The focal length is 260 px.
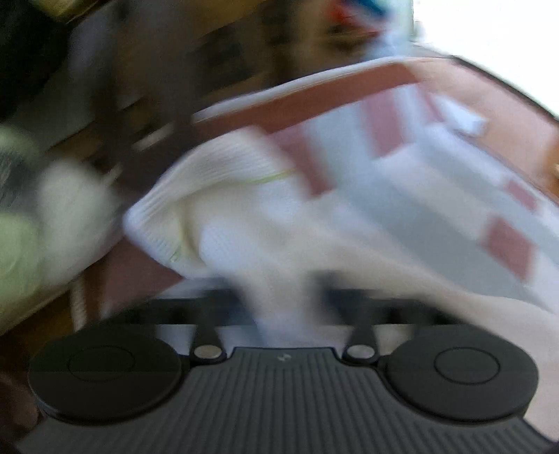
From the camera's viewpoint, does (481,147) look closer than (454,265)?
No

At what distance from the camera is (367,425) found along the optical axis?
4.0cm

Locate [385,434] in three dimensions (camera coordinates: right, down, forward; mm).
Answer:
(21, 42, 37)

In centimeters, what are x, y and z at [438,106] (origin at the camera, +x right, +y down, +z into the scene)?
(25.1, -18.9, 33.5)

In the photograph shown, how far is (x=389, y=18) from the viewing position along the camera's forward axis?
0.32 metres

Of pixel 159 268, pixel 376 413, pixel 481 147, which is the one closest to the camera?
pixel 376 413

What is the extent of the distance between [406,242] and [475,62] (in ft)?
5.00

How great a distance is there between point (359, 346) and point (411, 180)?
0.814 ft

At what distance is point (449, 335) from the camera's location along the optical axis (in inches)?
2.45

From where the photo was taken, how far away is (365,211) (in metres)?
0.24

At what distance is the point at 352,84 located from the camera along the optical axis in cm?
24.7

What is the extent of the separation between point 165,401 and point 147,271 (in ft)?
0.53

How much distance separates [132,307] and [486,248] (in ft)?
0.95

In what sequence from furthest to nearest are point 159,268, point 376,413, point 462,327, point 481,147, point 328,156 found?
point 481,147 > point 328,156 > point 159,268 > point 462,327 > point 376,413

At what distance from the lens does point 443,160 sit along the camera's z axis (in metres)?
0.29

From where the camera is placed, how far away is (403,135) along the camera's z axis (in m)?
0.29

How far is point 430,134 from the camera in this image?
32.4 cm

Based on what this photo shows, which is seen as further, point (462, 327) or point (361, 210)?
point (361, 210)

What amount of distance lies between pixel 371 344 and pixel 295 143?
0.643 feet

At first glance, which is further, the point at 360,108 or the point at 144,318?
the point at 360,108

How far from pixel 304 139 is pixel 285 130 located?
20 millimetres

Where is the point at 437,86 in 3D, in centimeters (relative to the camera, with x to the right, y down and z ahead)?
(41.0, -36.4, 52.9)

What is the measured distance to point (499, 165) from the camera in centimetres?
30.0
